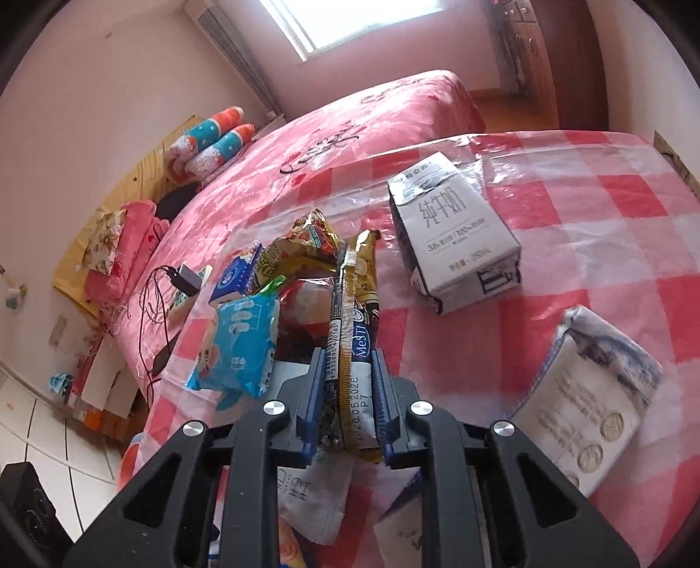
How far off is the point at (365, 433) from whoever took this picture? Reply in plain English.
The point at (365, 433) is at a depth of 0.096 meters.
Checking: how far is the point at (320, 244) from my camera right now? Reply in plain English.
The camera sees the point at (320, 244) at a depth of 0.212 meters.
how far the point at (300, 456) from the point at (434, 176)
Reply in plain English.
The direct distance between the point at (300, 456) and the point at (434, 176) works out to 0.192 meters.
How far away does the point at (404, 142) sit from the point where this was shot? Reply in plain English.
From where the picture was taken, the point at (404, 142) is about 0.540 meters away.
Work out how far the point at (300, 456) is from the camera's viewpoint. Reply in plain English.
In camera coordinates, the point at (300, 456) has a depth of 0.064 meters.
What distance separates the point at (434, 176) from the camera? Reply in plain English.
In camera coordinates, the point at (434, 176) has a depth of 0.182 meters.
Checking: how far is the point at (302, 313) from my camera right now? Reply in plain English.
The camera depth at the point at (302, 313) is 0.165 meters.
